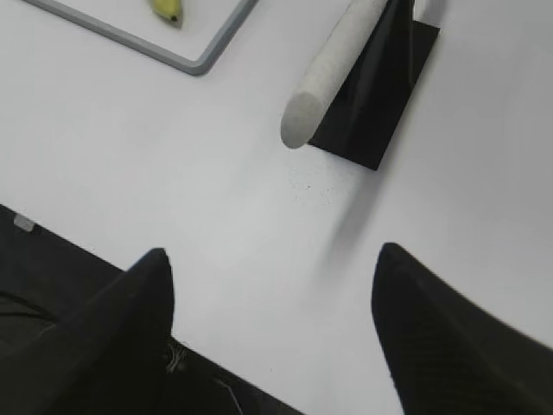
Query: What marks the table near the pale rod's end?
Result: There are small dark specks scattered on the white surface.
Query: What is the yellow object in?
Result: The yellow object is in the grey-rimmed tray.
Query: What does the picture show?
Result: A white tabletop holds a pale rod with a black flat piece and part of a grey-rimmed tray, with two dark gripper fingers in the foreground.
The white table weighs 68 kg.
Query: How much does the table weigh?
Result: The table weighs 68 kg.
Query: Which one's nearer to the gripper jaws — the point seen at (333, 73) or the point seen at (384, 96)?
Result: The point seen at (333, 73).
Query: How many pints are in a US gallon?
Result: There are 8 pints in a US gallon.
